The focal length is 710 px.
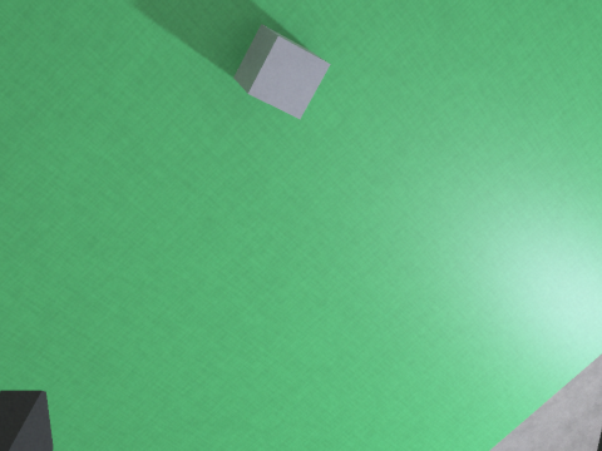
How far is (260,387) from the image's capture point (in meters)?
0.488

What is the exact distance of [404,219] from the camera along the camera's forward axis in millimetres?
464

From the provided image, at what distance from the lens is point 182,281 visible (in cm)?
43.3

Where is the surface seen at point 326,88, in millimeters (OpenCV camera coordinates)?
(15, -79, 407)

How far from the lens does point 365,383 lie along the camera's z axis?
51.7cm

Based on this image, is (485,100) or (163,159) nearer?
(163,159)

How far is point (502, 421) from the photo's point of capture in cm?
58.2

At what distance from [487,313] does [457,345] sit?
3.2 centimetres

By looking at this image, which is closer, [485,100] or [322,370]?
[485,100]

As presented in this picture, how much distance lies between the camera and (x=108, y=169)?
387mm

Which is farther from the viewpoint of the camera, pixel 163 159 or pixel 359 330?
pixel 359 330

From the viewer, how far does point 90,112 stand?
1.216 feet

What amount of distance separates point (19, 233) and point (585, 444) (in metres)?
2.174

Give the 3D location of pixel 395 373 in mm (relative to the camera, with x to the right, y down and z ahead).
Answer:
(70, 109, 522)

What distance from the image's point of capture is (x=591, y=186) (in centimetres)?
50.1

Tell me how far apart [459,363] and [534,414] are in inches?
65.74

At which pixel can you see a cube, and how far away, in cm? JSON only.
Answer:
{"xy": [280, 72], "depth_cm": 36.0}

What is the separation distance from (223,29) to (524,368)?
14.20 inches
